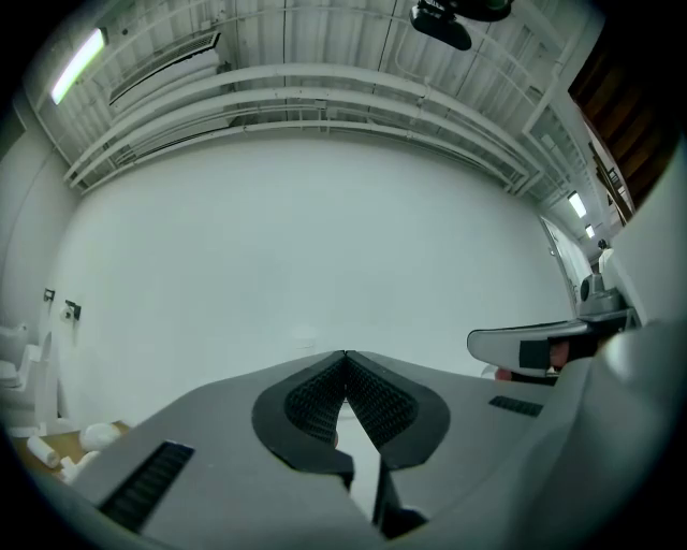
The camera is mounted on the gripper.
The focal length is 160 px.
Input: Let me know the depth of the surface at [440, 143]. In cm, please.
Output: 111.0 centimeters.
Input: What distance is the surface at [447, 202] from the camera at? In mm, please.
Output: 982 millimeters.
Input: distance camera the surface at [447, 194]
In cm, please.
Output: 102.5 centimeters.
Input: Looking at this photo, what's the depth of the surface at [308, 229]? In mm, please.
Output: 713 millimeters.
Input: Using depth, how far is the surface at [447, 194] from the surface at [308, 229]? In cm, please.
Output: 106.1 centimeters.
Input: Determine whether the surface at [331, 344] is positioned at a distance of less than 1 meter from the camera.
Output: Yes.
